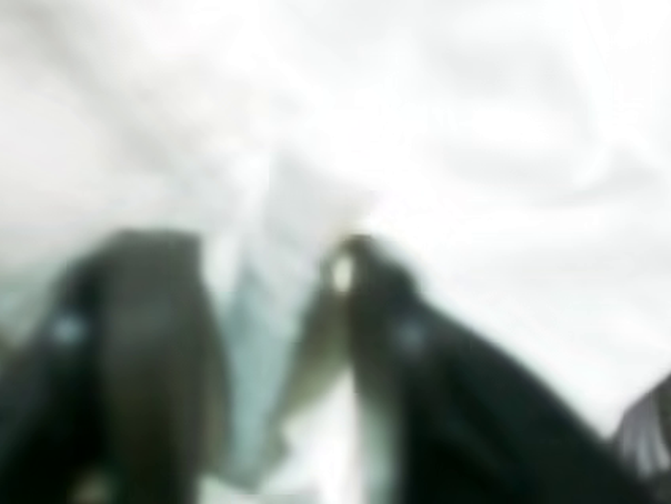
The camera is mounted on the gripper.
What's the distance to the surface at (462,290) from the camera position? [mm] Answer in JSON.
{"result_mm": 131}
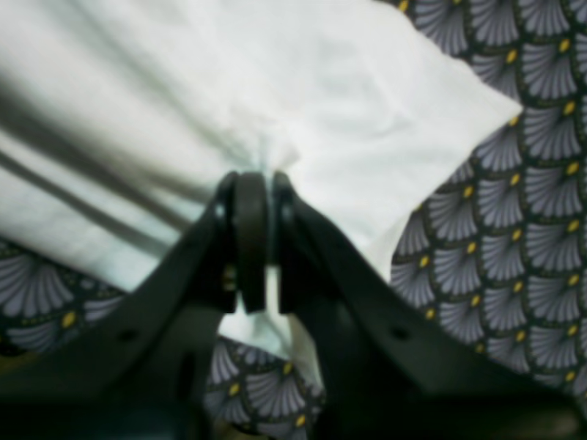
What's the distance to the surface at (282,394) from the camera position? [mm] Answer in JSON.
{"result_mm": 162}
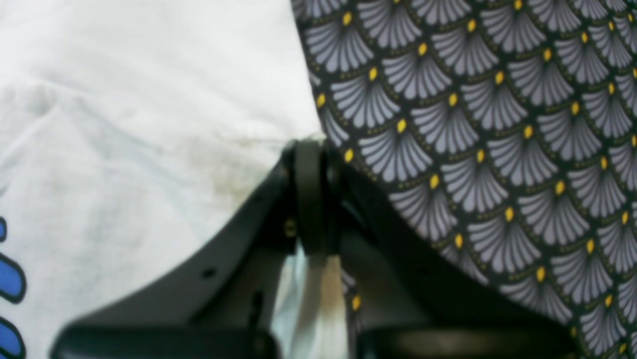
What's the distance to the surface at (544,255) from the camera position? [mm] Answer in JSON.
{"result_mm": 123}
